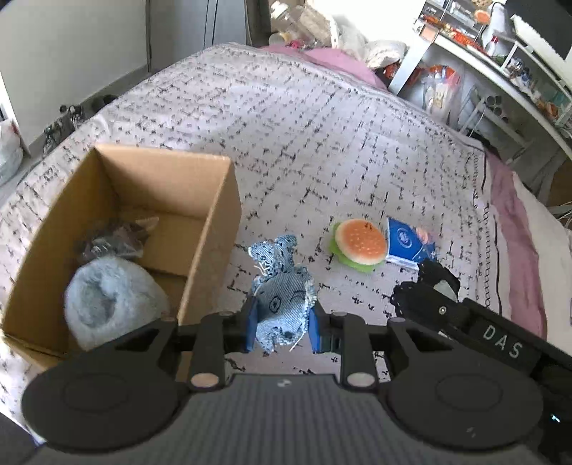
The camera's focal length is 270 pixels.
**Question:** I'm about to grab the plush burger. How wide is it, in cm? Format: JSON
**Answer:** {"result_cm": 6.1}

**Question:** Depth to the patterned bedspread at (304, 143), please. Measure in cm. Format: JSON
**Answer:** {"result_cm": 37.8}

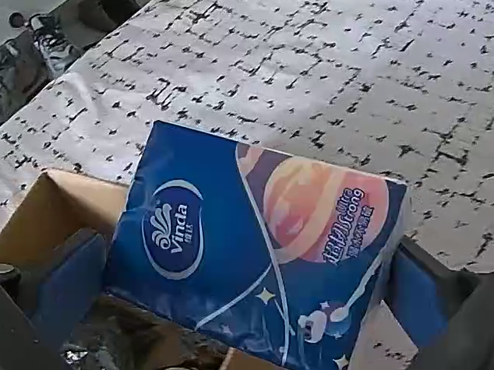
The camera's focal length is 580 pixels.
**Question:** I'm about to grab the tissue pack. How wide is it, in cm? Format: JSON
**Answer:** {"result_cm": 4.4}

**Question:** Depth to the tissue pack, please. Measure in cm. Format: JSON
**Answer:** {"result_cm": 12.2}

